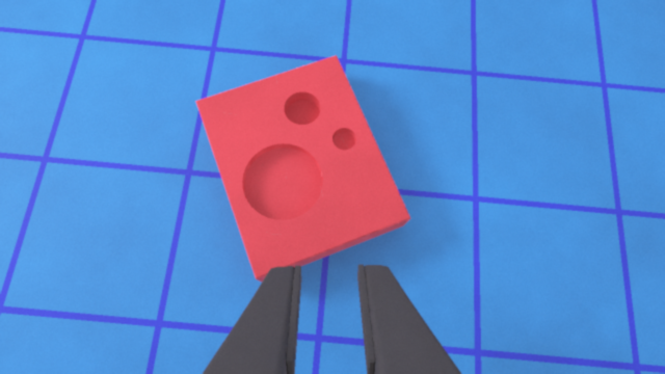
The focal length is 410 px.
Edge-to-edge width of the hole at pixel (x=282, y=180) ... 30 mm
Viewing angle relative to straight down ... 17 degrees
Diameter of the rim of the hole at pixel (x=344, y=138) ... 9 mm
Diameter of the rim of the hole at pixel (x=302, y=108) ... 14 mm
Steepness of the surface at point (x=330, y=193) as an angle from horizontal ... 0 degrees
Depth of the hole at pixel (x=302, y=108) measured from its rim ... 7 mm
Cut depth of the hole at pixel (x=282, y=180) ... 4 mm
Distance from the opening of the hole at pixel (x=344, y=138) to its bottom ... 4 mm
